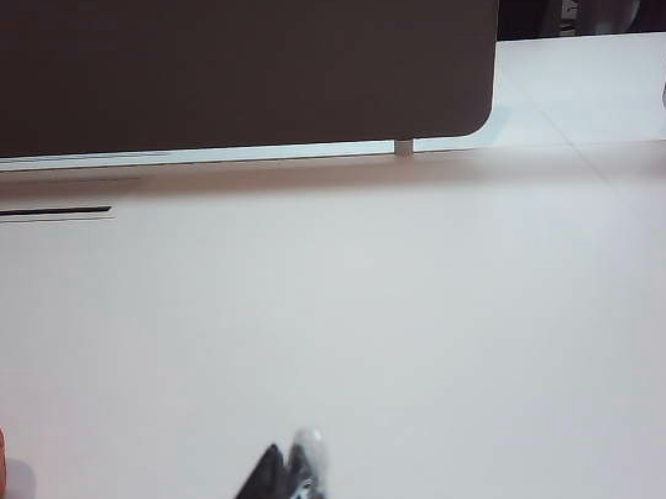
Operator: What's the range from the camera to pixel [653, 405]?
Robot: That's 12.4 in.
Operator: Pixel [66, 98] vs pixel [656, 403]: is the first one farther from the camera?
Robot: Yes.
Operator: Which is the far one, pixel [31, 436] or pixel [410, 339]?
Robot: Pixel [410, 339] is the farther one.
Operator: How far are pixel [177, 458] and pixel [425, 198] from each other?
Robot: roughly 14.6 in
